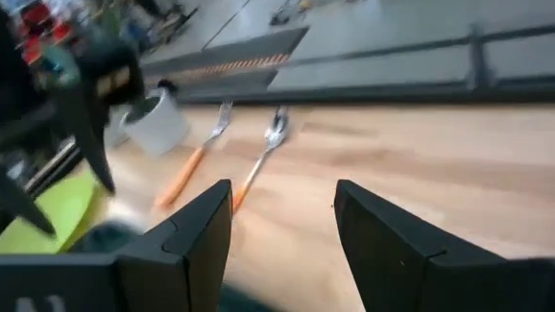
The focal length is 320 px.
Is the target, the fork at (196, 155), left or right of where the fingers are?
=> Left.
How far away does the fork at (196, 155) sit from the point where this was shot (centimeters)? Round it.
=> 49 cm.
